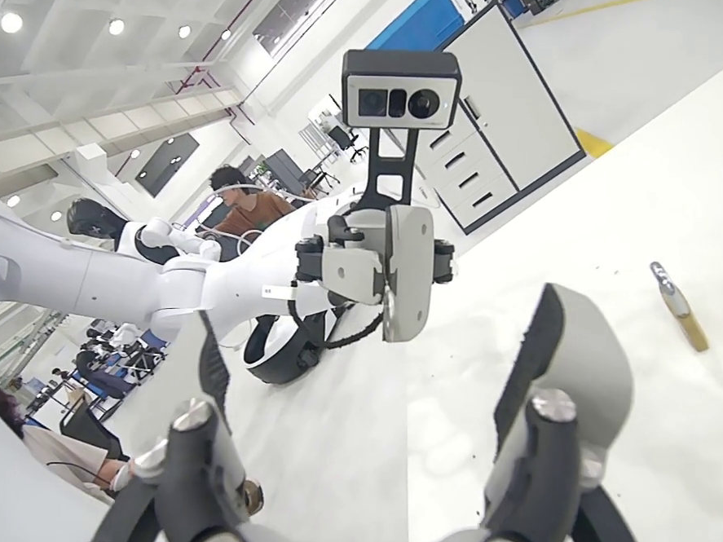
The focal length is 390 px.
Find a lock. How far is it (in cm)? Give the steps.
Position in the image: (676, 307)
Edges: (652, 261), (705, 351)
Apparent size = sqrt((705 - 652)^2 + (351 - 261)^2) = 104 px
Real size: about 6.9 cm
Depth = focal length * real size / apparent size = 390 * 6.9 / 104 = 25.9 cm
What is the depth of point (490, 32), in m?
1.659
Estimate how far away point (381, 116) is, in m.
0.230
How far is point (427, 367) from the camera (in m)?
0.470
